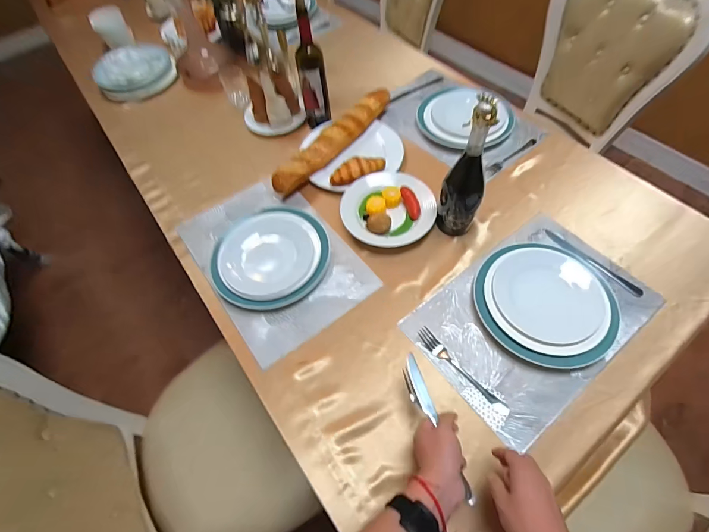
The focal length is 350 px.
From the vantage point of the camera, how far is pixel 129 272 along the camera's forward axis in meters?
1.88

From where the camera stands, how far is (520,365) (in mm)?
662

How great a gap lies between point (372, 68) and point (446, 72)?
9.91 inches

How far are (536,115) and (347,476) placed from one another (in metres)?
1.57

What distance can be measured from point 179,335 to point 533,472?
172.6 cm

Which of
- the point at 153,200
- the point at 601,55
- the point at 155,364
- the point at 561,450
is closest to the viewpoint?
the point at 561,450

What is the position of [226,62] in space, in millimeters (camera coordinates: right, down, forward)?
(-463, -734, 1275)

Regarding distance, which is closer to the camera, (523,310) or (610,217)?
(523,310)

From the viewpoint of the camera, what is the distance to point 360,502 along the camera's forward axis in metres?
0.56

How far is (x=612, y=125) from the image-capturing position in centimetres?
126.0

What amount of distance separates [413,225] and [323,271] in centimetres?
23.7

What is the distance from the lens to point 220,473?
93.2cm

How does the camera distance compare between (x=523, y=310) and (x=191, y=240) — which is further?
(x=191, y=240)

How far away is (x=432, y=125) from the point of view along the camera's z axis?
1.01 metres

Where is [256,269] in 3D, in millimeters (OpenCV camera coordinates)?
(-217, 9, 776)

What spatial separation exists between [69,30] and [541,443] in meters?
2.09

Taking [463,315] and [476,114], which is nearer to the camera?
[476,114]

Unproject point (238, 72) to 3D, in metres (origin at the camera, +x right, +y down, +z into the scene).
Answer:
(-0.386, -0.640, 1.169)

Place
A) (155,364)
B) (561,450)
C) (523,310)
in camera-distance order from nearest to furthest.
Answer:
(561,450) → (523,310) → (155,364)

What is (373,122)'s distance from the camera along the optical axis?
1.02m

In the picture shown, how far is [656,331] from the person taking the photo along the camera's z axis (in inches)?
26.57

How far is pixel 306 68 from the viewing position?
908 millimetres

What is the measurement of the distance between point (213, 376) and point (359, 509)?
612mm
